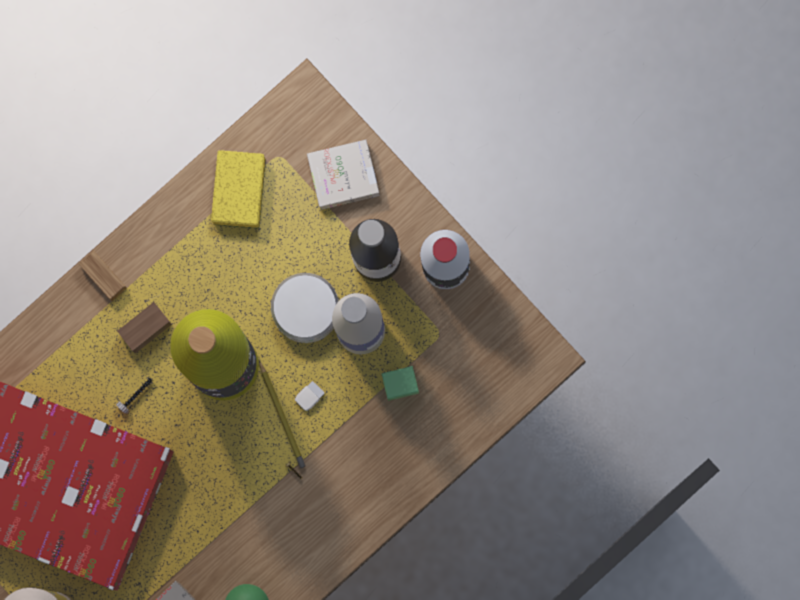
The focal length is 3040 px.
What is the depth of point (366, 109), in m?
4.512
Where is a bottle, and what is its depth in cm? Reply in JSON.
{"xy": [445, 259], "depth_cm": 366.3}
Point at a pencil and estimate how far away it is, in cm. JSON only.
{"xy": [282, 416], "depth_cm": 378.9}
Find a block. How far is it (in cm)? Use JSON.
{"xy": [144, 327], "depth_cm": 377.8}
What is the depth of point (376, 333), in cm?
367.1
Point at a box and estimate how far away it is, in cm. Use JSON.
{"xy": [343, 174], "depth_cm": 380.4}
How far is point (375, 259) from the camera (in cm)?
365.7
